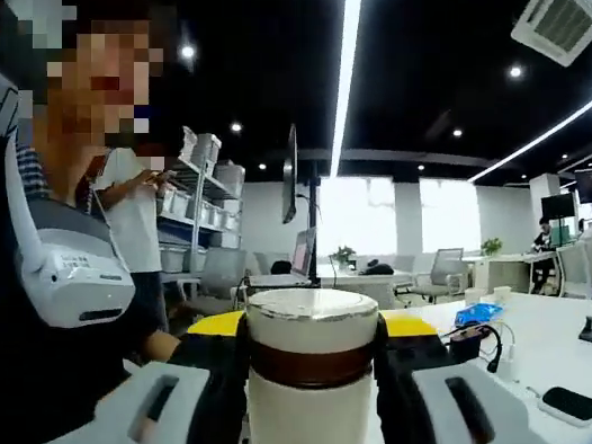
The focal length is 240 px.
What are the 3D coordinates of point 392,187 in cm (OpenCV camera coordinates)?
(205.6, -72.5, 476.6)

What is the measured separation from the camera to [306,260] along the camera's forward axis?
103.7 centimetres

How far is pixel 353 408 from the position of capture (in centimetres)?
8.1

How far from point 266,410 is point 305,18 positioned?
2.452m

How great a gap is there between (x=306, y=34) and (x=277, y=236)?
141.31 inches

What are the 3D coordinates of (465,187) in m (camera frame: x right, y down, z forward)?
(3.840, -0.740, 4.376)

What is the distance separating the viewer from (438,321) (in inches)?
26.03

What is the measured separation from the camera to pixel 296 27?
1.703 metres

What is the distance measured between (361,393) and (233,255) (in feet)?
7.064

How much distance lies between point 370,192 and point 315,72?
3045mm

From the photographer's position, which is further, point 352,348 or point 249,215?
point 249,215

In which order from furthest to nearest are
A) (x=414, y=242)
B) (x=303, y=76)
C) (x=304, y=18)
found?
(x=414, y=242) > (x=303, y=76) > (x=304, y=18)

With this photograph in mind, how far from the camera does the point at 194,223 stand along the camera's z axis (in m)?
2.129

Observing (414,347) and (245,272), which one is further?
(245,272)

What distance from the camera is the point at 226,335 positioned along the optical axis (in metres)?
0.088

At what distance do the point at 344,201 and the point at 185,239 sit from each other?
11.155 feet

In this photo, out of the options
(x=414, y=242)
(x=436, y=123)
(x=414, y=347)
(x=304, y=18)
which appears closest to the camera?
(x=414, y=347)

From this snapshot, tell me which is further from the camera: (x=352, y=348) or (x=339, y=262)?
(x=339, y=262)

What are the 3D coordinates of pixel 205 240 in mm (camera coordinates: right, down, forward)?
(-1148, 242, 2862)

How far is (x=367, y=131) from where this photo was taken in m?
3.483

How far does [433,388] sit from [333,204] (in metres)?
4.870

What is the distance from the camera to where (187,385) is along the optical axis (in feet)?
0.178

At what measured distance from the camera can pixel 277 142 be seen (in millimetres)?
3917
